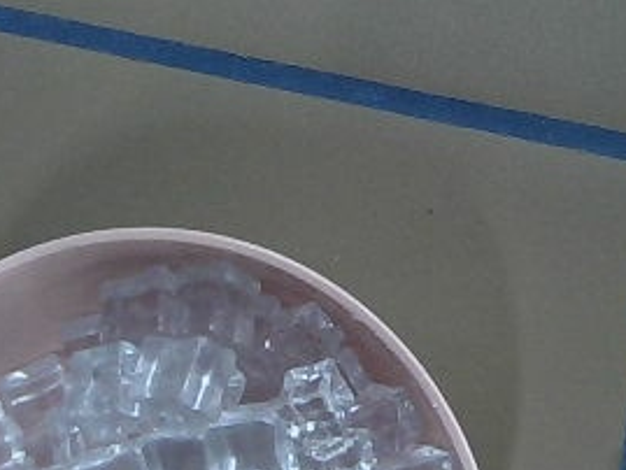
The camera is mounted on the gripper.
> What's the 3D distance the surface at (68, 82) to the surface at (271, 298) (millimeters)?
The distance is about 130 mm.
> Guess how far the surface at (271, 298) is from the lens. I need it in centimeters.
Depth: 35.3 cm.
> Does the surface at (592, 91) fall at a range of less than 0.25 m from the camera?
No
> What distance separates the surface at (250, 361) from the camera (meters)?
The depth is 0.350 m.
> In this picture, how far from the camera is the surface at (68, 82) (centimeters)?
The depth is 41.8 cm.
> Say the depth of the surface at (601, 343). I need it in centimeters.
38.4 cm from the camera.
